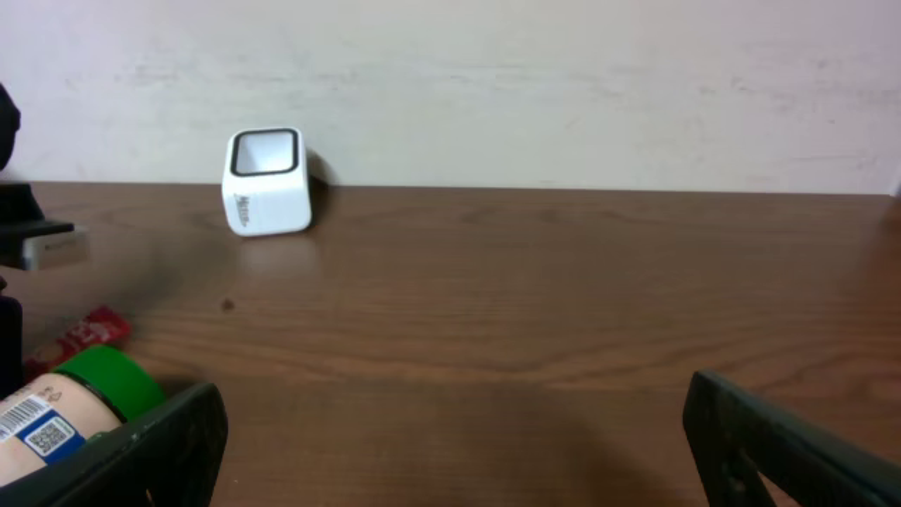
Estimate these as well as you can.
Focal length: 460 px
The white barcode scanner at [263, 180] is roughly 8.3 cm across.
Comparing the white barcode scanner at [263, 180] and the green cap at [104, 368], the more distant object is the white barcode scanner.
